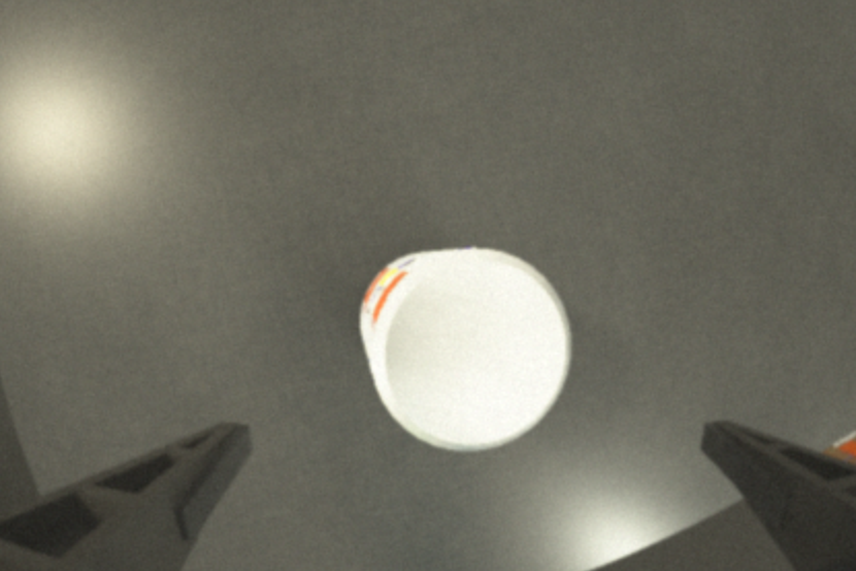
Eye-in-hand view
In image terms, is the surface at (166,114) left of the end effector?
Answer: Yep.
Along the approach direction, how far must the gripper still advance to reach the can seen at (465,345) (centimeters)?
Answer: 8.1 centimeters.
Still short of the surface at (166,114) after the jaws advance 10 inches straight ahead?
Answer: Nope.
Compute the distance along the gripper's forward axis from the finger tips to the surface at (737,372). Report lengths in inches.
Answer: 8.8 inches.
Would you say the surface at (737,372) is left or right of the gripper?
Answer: Right.
